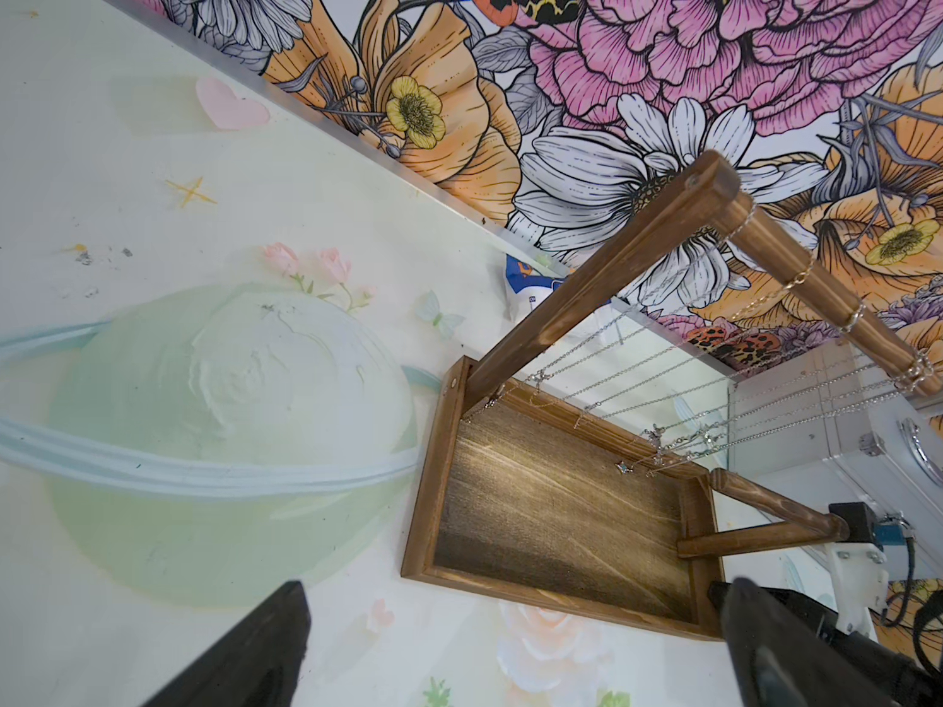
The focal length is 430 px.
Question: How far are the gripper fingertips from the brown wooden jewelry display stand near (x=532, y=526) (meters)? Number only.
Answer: 0.262

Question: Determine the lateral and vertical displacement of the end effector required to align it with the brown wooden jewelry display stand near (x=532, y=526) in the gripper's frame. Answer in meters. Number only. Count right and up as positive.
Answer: (0.009, -0.178)

